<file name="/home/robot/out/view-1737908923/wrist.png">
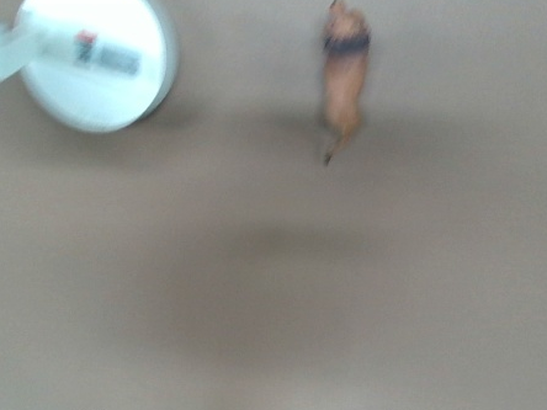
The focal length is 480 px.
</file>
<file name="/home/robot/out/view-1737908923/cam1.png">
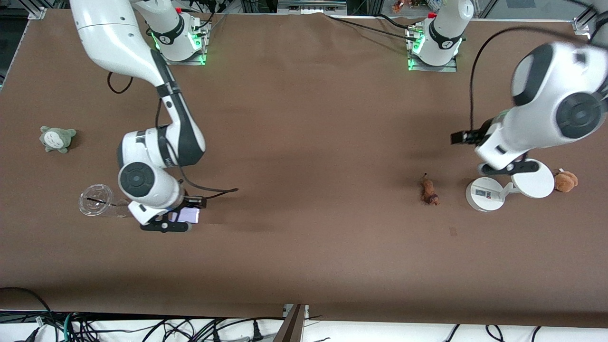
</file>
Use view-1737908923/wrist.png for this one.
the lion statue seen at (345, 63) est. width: 3 centimetres
